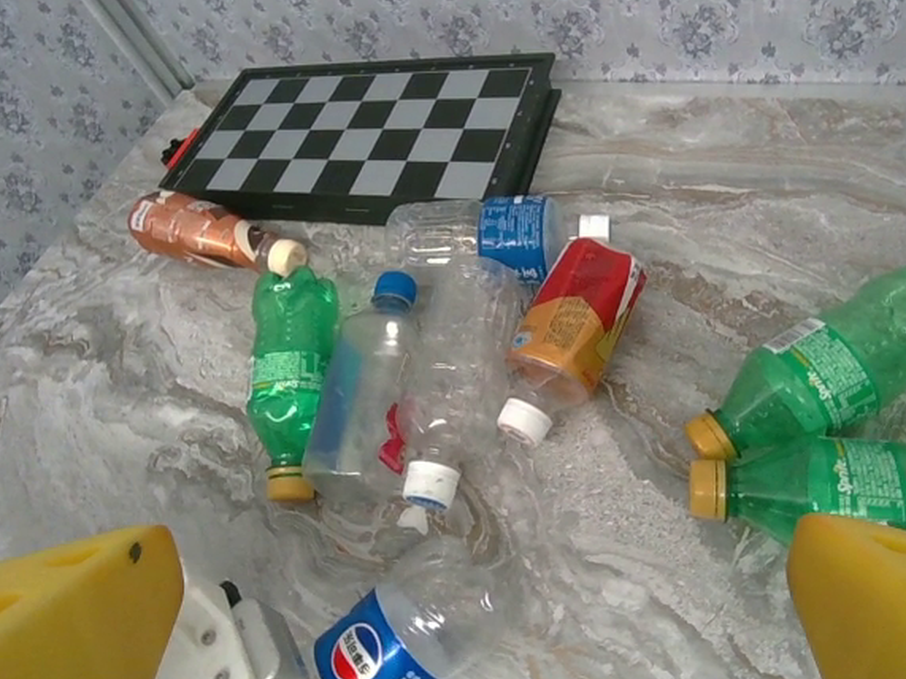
What left-right shift would put the TCP in line with the green bottle at (830, 372), in inches?

right 7.1

How far ahead of the fingertips is the green bottle at (830, 372), measured along the gripper's pointing direction, in inches? Digits only.

8.0

